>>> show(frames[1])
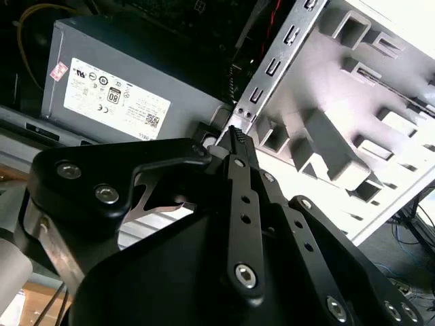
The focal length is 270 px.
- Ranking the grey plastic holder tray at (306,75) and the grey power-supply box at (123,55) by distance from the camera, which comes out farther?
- When the grey plastic holder tray at (306,75) and the grey power-supply box at (123,55) are compared by camera distance, the farther is the grey plastic holder tray.
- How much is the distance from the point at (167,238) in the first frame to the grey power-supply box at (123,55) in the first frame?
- The estimated distance from the grey power-supply box at (123,55) in the first frame to the point at (167,238) in the first frame is 16.3 cm.
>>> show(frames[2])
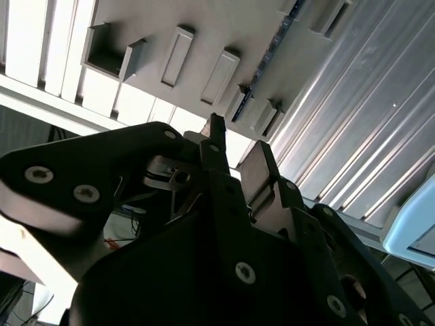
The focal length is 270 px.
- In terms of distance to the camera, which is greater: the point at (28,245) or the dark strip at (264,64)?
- When the point at (28,245) and the dark strip at (264,64) are compared by camera distance, the farther is the dark strip at (264,64).
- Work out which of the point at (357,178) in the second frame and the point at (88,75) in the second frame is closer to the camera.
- Out of the point at (357,178) in the second frame and the point at (88,75) in the second frame, closest to the camera is the point at (88,75) in the second frame.
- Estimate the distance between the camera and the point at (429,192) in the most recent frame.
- The camera depth at the point at (429,192) in the most recent frame is 30.7 cm.
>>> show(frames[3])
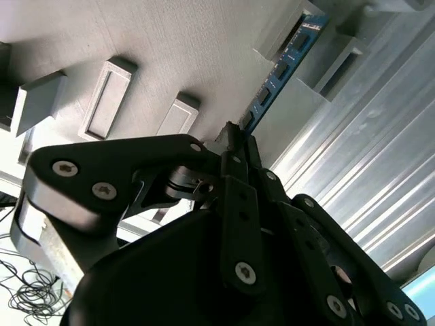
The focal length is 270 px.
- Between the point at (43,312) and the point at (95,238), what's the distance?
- The straight-line distance between the point at (43,312) and the point at (95,238) is 190.3 cm.
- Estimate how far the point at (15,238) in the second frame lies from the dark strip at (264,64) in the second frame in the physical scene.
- The actual distance between the dark strip at (264,64) in the second frame and the point at (15,238) in the second frame is close to 24.7 cm.
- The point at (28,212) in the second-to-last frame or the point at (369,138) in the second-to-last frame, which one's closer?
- Checking the point at (369,138) in the second-to-last frame against the point at (28,212) in the second-to-last frame, the one with less depth is the point at (28,212) in the second-to-last frame.
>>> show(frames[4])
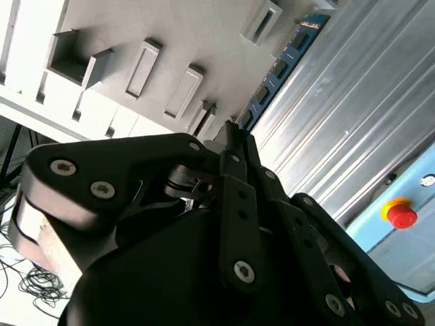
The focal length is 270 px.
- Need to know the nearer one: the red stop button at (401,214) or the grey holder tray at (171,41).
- Comparing how far the red stop button at (401,214) and the grey holder tray at (171,41) are from the camera, the nearer is the grey holder tray.
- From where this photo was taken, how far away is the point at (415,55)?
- In this image, the depth of the point at (415,55) is roughly 27.0 cm.
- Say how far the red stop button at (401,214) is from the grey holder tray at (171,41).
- From the red stop button at (401,214) to the grey holder tray at (171,41) it is 31.5 cm.
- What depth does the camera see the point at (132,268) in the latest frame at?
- The distance from the camera to the point at (132,268) in the latest frame is 6.1 cm.
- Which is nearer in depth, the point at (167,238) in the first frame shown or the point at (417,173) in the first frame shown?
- Of the point at (417,173) in the first frame shown and the point at (167,238) in the first frame shown, the one nearer the lens is the point at (167,238) in the first frame shown.
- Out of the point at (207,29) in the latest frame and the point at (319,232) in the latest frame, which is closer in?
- Looking at the point at (207,29) in the latest frame and the point at (319,232) in the latest frame, the camera sits closer to the point at (319,232) in the latest frame.
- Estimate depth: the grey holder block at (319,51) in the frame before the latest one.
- The camera's distance to the grey holder block at (319,51) in the frame before the latest one comes out to 16.7 cm.
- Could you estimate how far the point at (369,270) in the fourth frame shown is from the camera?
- The depth of the point at (369,270) in the fourth frame shown is 9.5 cm.
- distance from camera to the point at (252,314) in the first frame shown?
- Looking through the camera, the point at (252,314) in the first frame shown is about 6.4 cm away.
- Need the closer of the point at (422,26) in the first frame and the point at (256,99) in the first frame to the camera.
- Of the two, the point at (422,26) in the first frame and the point at (256,99) in the first frame, the one nearest the camera is the point at (256,99) in the first frame.
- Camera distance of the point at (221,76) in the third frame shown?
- The point at (221,76) in the third frame shown is at a depth of 17.7 cm.
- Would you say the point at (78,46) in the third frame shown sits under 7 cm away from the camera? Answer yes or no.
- No.
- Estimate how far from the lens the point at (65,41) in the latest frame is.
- The range from the camera to the point at (65,41) in the latest frame is 23.6 cm.
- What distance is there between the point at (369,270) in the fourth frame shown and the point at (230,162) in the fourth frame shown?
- The point at (230,162) in the fourth frame shown lies at a distance from the point at (369,270) in the fourth frame shown of about 6.6 cm.
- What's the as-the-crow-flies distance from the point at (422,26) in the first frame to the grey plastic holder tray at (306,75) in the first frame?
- The direct distance between the point at (422,26) in the first frame and the grey plastic holder tray at (306,75) in the first frame works out to 13.9 cm.
